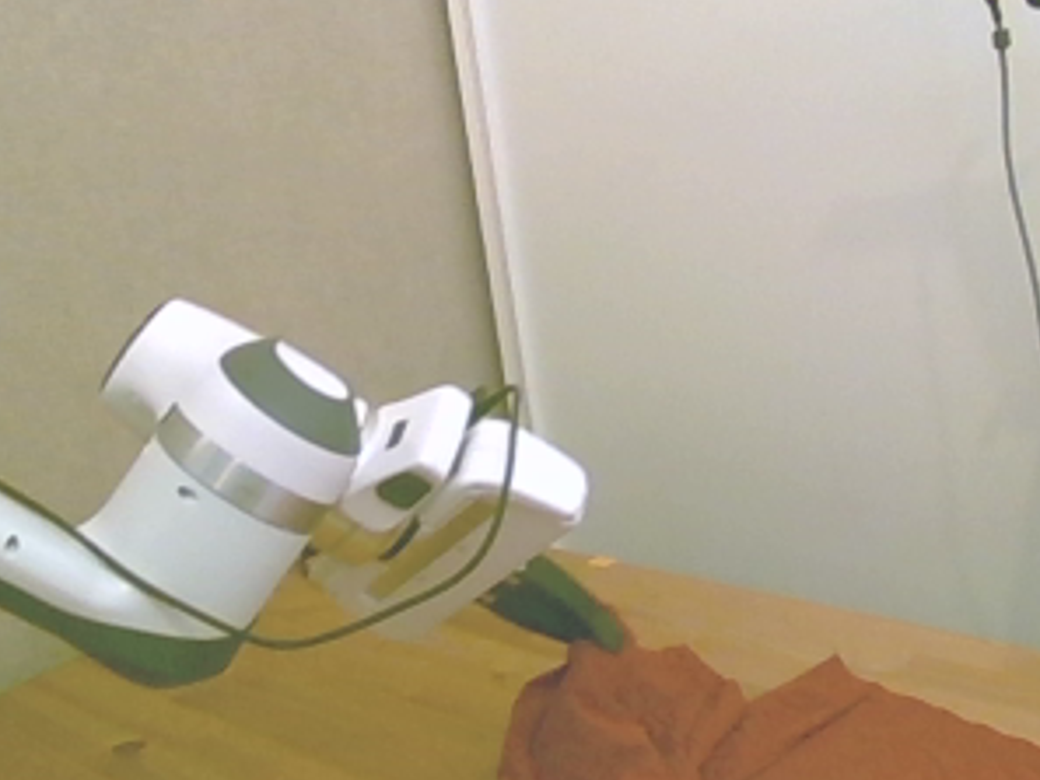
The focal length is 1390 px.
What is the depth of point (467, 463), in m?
0.759
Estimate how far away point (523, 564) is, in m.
0.825
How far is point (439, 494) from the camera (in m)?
0.766
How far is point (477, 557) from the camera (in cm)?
81.3
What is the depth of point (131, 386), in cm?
72.7
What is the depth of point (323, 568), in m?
0.874
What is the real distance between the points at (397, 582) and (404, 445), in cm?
12.3
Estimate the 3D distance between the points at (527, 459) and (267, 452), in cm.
16.0
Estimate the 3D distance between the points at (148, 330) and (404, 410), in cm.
14.9
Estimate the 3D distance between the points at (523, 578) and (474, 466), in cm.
10.8
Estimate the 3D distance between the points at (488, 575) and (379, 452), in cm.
10.6
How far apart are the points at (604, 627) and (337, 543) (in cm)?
18.0
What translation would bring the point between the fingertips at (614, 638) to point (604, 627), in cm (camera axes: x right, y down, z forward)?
-0.7, -0.9, -1.5
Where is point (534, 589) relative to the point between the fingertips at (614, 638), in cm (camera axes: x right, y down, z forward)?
-4.9, -3.7, -3.9
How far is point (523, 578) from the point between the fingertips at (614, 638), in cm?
8.4
